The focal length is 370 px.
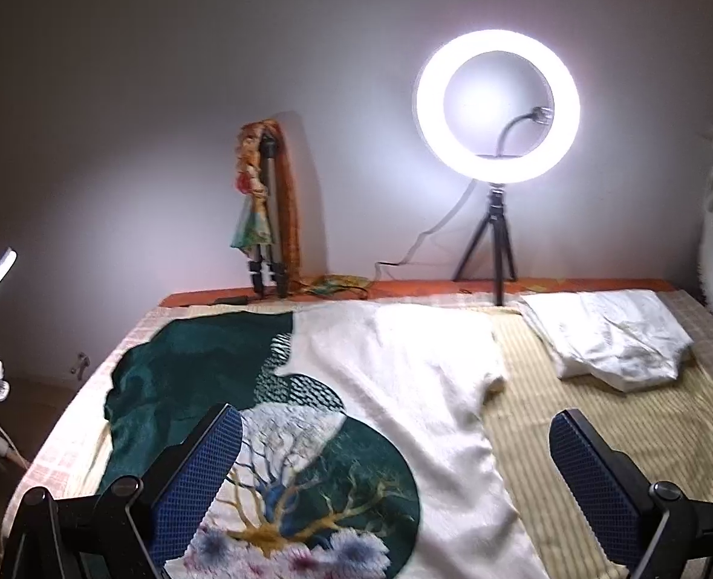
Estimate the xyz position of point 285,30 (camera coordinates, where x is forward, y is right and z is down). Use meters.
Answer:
(0.528, -0.133, -0.446)

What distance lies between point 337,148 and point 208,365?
0.415 meters

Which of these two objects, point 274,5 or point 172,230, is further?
point 172,230

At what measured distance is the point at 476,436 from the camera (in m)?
0.363

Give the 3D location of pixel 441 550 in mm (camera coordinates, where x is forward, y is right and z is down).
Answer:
(252, 66, 218)

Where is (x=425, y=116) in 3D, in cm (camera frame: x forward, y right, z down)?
(53.9, 10.3, -27.2)

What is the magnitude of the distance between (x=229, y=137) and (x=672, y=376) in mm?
819

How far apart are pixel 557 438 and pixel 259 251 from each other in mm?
641

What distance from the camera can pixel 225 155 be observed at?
642 mm

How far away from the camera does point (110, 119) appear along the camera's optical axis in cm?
61.2

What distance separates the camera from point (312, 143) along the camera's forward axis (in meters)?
0.627

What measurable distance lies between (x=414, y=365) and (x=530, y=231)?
1.272 ft

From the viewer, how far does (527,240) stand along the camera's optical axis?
682 millimetres

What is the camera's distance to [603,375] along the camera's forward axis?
40.0cm

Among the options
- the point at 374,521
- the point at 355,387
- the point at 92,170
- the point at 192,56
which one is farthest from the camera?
the point at 92,170

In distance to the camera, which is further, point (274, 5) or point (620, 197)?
point (620, 197)

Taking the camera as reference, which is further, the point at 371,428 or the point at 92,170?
the point at 92,170

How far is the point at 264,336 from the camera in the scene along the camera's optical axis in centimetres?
57.0

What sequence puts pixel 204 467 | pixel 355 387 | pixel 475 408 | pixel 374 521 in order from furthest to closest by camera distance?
pixel 355 387
pixel 475 408
pixel 374 521
pixel 204 467

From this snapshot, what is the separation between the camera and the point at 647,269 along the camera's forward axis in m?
0.673

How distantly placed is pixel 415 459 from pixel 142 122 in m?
0.759

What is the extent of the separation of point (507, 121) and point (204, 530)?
0.702 metres

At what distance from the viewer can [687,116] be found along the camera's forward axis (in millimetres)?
499
